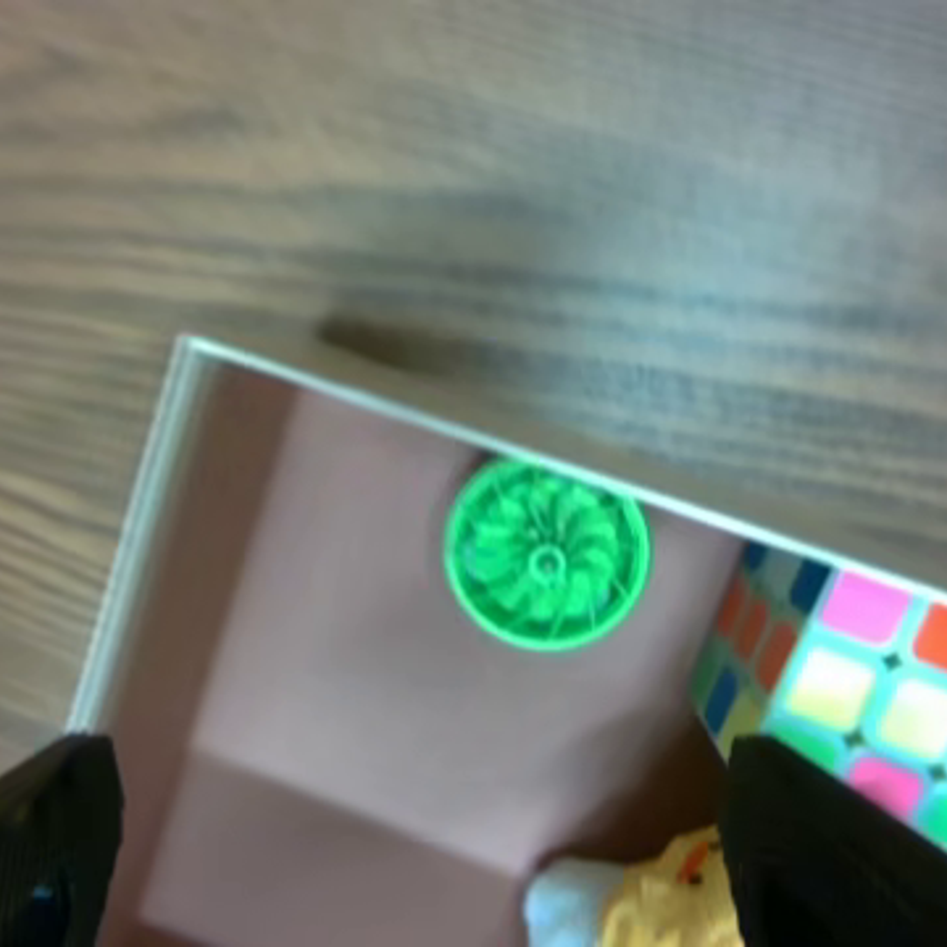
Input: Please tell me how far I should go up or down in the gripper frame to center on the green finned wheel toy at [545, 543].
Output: down by 34 millimetres
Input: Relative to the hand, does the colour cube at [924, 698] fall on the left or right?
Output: right
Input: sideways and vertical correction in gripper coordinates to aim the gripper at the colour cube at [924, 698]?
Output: right by 106 millimetres, down by 43 millimetres
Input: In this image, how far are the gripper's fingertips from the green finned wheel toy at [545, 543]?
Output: 125 millimetres
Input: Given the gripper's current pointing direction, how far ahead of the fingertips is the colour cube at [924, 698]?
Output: 67 millimetres
